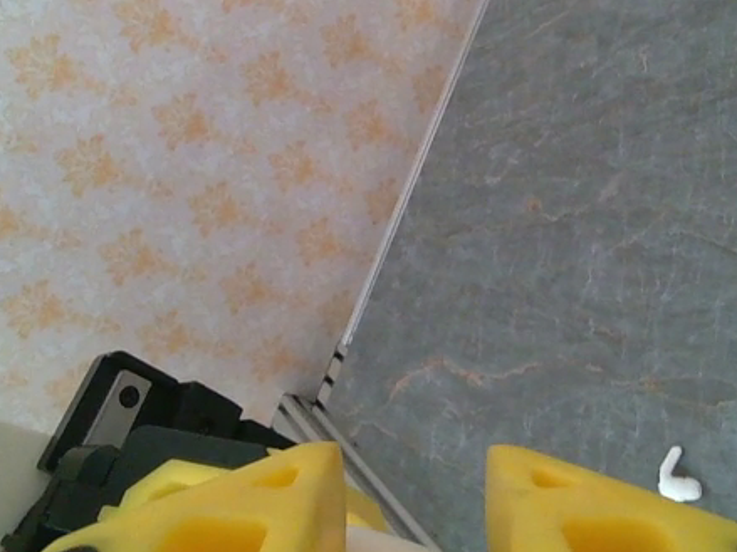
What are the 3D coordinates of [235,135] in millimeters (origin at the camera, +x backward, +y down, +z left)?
(-667, -144, 134)

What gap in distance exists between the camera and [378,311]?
0.674 meters

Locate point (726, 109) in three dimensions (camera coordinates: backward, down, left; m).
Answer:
(-0.404, -0.108, -0.232)

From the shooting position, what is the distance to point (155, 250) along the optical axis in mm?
668

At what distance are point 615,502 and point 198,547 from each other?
46mm

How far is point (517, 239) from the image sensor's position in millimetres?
534

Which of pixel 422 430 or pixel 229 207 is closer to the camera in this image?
pixel 422 430

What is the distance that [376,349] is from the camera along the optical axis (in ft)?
2.164

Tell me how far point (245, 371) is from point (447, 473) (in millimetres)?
304

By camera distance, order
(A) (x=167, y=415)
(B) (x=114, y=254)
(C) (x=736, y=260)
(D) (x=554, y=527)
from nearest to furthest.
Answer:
(D) (x=554, y=527), (A) (x=167, y=415), (C) (x=736, y=260), (B) (x=114, y=254)

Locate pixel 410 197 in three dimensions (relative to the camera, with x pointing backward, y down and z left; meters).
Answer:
(-0.678, -0.083, -0.044)

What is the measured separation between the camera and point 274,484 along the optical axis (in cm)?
8.2

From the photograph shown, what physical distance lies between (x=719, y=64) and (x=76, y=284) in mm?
580

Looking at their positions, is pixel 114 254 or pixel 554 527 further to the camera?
pixel 114 254

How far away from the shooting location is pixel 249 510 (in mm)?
74

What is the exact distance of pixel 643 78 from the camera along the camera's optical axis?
46.4 centimetres

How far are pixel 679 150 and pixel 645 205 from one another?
0.043 meters

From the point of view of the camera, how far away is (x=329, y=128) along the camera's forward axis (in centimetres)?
71.2

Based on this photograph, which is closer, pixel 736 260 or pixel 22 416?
pixel 736 260

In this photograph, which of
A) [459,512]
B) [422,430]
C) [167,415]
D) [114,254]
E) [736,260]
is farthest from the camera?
[114,254]

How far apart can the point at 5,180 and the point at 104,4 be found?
177 millimetres

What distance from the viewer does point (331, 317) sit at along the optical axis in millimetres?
789

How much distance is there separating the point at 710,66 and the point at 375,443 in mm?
426
